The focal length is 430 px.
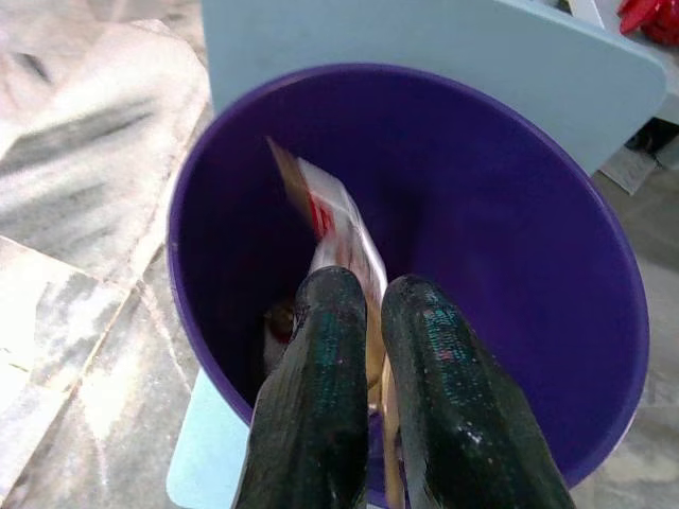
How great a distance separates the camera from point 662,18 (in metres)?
0.689

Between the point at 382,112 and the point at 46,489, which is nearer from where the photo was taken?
the point at 382,112

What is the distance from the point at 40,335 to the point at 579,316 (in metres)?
0.784

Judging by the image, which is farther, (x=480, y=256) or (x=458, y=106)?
(x=480, y=256)

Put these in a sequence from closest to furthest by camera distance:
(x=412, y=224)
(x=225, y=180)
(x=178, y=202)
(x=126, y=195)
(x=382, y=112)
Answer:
(x=178, y=202), (x=225, y=180), (x=382, y=112), (x=412, y=224), (x=126, y=195)

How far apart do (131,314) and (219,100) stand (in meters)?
0.528

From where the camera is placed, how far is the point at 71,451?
25.11 inches

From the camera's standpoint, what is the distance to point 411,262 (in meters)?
0.455

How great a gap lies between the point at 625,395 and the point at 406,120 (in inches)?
9.09

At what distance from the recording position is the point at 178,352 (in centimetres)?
73.8

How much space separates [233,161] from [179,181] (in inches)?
2.07

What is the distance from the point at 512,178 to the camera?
1.091 ft

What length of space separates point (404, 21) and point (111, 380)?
0.682 metres

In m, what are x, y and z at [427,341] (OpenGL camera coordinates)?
(0.014, -0.015, -0.069)

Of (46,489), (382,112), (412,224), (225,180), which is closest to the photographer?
(225,180)

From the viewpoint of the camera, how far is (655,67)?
1.065 ft

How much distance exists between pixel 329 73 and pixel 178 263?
0.165 meters

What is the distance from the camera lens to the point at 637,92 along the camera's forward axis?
0.338 metres

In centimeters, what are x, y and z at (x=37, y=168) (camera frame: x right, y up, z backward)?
(-60.7, 16.5, -86.0)

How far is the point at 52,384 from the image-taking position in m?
0.676

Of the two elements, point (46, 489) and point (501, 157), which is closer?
point (501, 157)

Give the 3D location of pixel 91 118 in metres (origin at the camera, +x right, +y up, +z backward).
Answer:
(-0.551, 0.292, -0.949)

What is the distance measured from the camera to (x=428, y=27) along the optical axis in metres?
0.315
